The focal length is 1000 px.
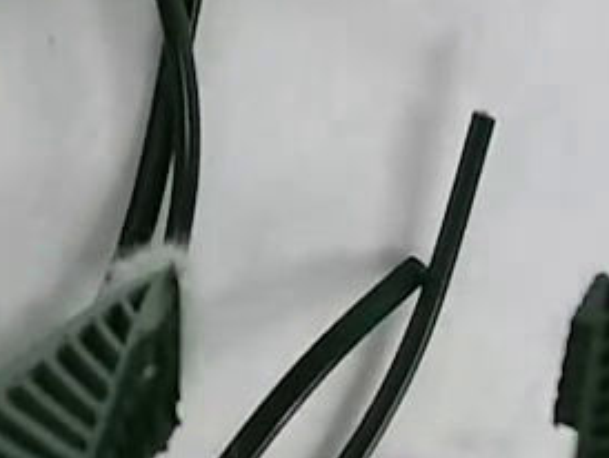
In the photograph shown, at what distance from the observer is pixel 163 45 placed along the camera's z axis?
0.16 meters

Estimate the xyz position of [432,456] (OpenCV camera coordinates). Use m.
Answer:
(0.023, 0.042, 0.194)

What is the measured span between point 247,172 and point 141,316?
2.55 inches

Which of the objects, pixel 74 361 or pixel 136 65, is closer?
pixel 74 361

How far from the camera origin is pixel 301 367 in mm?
174

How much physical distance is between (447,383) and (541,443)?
22mm

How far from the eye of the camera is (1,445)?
0.10 m

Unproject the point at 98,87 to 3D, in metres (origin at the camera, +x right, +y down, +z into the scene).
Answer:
(-0.035, -0.024, 0.165)

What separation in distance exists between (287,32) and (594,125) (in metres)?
0.06

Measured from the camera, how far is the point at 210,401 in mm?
181

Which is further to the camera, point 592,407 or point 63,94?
point 63,94

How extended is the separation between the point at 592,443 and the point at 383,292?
8.1 centimetres

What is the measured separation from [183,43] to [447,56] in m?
0.05

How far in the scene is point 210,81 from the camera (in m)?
0.17

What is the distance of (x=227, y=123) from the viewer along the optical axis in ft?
0.56

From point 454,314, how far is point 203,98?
61 mm

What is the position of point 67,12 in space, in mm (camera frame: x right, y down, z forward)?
(-39, -36, 162)

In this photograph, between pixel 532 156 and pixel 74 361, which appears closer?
pixel 74 361

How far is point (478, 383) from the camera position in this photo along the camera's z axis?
19.3 centimetres

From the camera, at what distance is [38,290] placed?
0.558 feet

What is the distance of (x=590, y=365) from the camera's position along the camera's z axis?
107 mm
